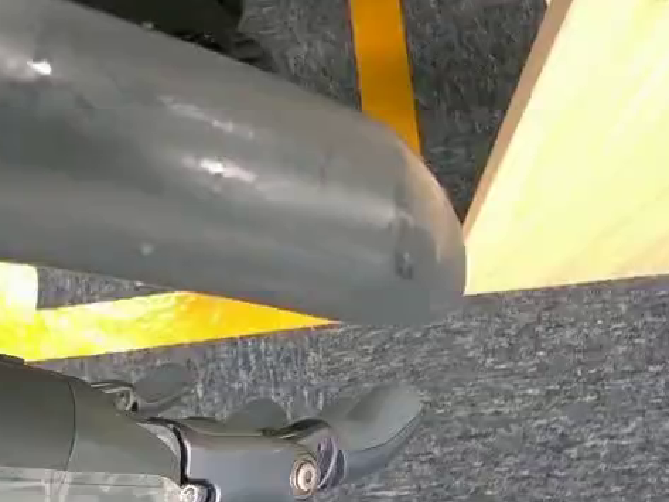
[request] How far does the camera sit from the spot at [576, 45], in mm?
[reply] Around 261 millimeters.
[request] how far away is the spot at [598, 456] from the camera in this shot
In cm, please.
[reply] The spot at [598, 456] sits about 65.9 centimeters away.
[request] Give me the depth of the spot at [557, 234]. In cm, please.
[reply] Estimated at 51.8 centimeters.
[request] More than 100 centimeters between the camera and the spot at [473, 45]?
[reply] no
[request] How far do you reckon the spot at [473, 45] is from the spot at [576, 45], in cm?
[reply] It's about 56.4 centimeters.
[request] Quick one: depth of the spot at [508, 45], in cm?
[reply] That's 79.2 centimeters.
